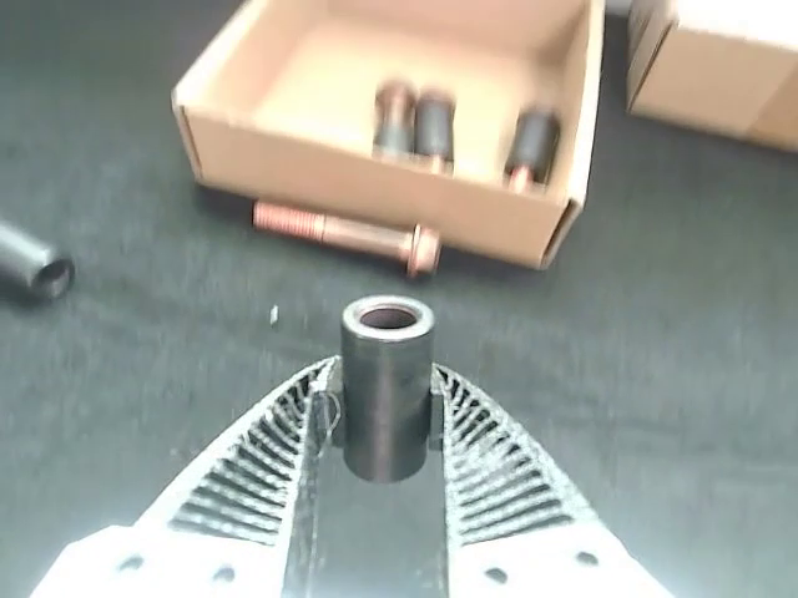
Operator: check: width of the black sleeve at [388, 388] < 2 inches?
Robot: yes
